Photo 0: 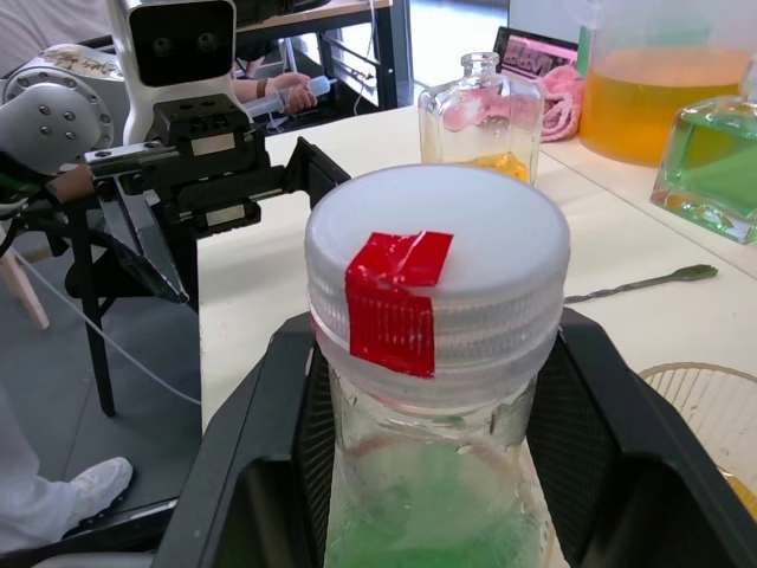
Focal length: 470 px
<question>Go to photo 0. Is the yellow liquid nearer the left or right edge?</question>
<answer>right</answer>
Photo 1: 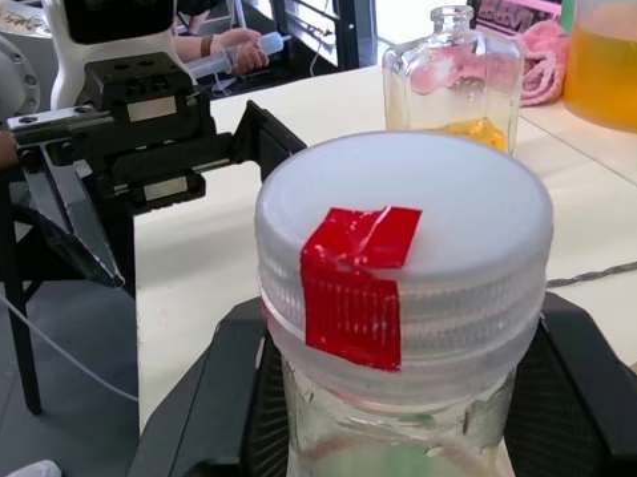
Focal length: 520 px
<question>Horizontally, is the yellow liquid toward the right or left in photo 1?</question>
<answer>right</answer>
